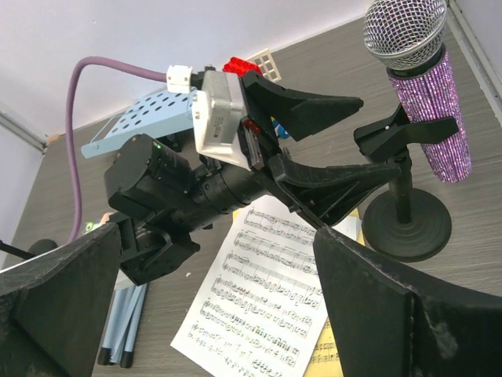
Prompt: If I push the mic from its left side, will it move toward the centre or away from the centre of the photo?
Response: away from the centre

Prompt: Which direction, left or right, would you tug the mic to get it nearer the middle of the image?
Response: left

